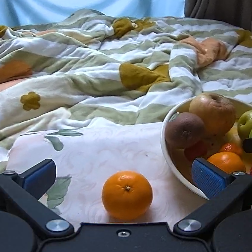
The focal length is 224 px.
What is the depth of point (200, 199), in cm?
25.9
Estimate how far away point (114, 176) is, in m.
0.246
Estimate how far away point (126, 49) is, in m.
0.947
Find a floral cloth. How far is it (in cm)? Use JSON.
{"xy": [93, 150], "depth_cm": 32.7}
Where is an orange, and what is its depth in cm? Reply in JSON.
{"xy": [127, 195], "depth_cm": 22.6}
